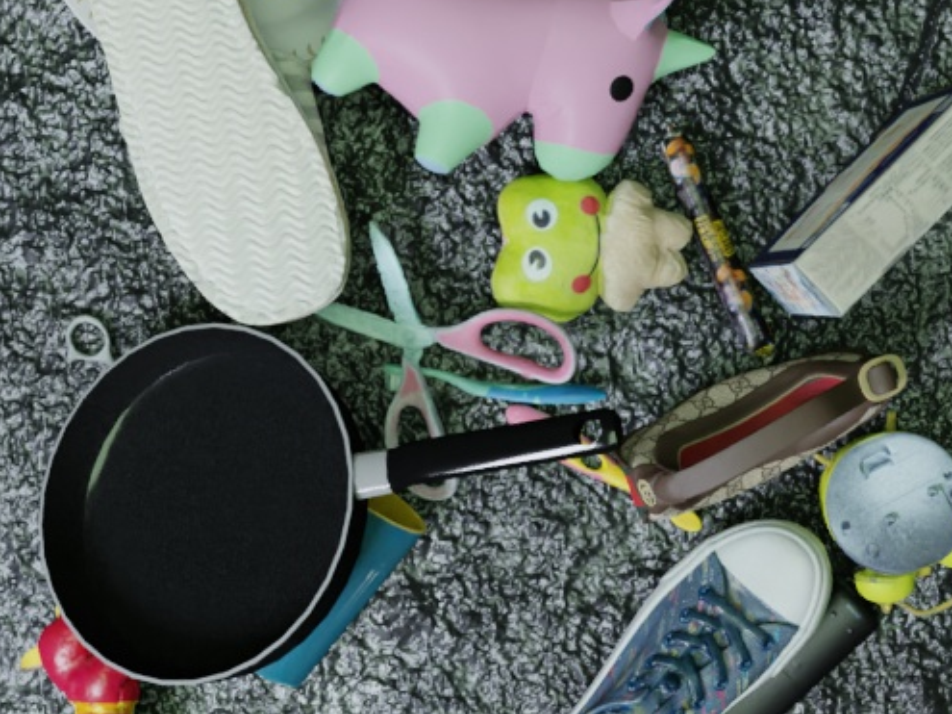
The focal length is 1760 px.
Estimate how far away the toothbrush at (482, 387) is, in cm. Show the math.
Edges: (385, 376), (605, 400)
True size across the line of sight ~ 13.3 cm
Size in pixels = sqrt((605 - 385)**2 + (400 - 376)**2) = 221 px
Depth = focal length * true size / size in pixels = 1760 * 13.3 / 221 = 105.9 cm
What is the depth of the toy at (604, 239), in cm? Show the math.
Edges: (492, 269), (688, 269)
True size across the line of sight ~ 11.5 cm
Size in pixels = 688 - 492 = 196 px
Depth = focal length * true size / size in pixels = 1760 * 11.5 / 196 = 103.3 cm
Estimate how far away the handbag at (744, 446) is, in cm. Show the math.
Edges: (629, 492), (899, 357)
True size across the line of sight ~ 16.9 cm
Size in pixels = sqrt((899 - 629)**2 + (492 - 357)**2) = 302 px
Depth = focal length * true size / size in pixels = 1760 * 16.9 / 302 = 98.5 cm
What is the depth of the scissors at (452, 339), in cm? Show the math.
Edges: (378, 272), (606, 397)
True size across the line of sight ~ 15.4 cm
Size in pixels = sqrt((606 - 378)**2 + (397 - 272)**2) = 260 px
Depth = focal length * true size / size in pixels = 1760 * 15.4 / 260 = 104.2 cm
